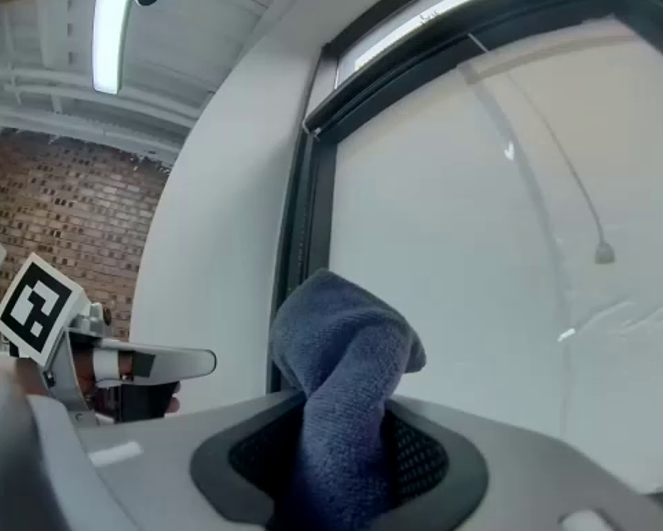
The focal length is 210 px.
Prompt: dist the spot at pixel (523, 369) to the spot at pixel (212, 193)? [m]
Response: 0.612 m

Prompt: Estimate the distance from the camera to the spot at pixel (350, 204). [m]
Response: 0.489 m

Prompt: Give me the depth of the spot at pixel (424, 172). [m]
Response: 0.346 m

Prompt: I'd like to know the distance between the spot at pixel (257, 152) and the spot at pixel (435, 145). [m]
Response: 0.429 m

